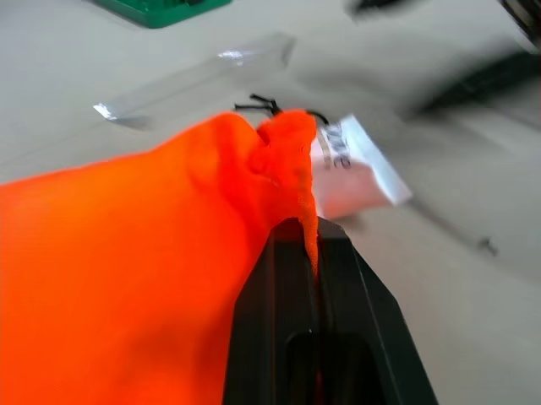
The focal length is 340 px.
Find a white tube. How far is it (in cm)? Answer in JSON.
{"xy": [355, 173], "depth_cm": 12.7}
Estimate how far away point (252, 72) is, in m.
0.25
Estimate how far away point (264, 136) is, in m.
0.14
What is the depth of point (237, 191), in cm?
13.1
